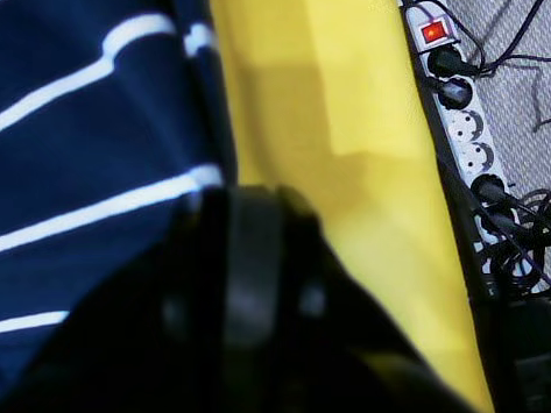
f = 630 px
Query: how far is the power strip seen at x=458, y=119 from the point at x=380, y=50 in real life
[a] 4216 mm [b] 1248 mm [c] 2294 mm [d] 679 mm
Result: d
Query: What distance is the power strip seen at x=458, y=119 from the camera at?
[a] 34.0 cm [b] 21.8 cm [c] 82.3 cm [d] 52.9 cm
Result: c
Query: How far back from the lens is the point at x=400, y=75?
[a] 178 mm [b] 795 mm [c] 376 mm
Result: a
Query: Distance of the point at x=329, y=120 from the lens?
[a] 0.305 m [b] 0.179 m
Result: b
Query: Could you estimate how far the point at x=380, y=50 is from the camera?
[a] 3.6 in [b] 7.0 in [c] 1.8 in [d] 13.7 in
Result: b
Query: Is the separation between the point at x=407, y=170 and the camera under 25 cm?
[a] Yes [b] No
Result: a
